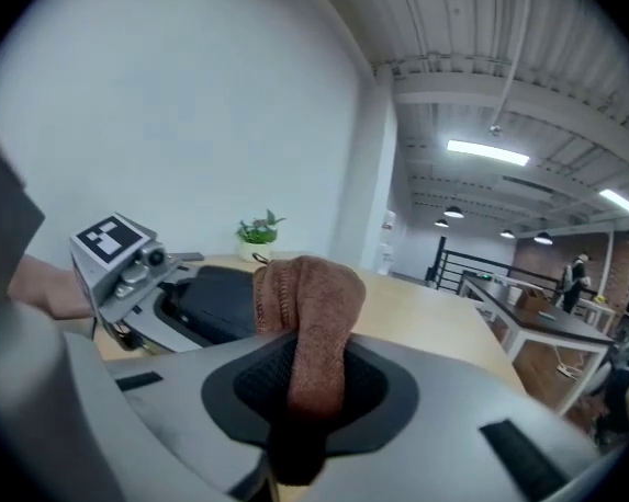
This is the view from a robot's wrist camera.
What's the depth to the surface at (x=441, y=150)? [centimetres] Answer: 254.9 centimetres.
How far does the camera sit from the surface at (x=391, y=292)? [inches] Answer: 24.2 inches.
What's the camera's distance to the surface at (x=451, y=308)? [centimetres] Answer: 51.1 centimetres.
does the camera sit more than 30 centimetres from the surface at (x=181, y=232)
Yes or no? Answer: Yes.
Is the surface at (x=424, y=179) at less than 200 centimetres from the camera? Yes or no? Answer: No.
